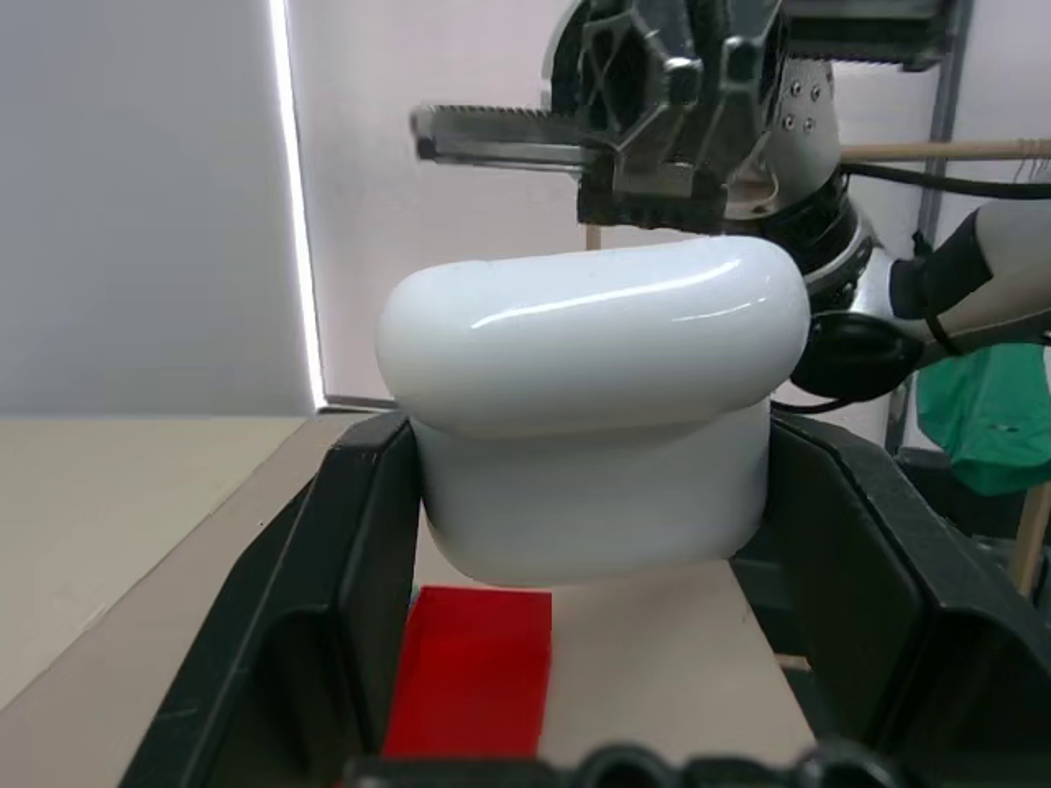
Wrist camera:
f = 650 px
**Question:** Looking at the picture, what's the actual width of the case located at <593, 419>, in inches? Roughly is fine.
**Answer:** about 2 inches

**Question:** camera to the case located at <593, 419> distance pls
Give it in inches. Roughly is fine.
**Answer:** about 3 inches

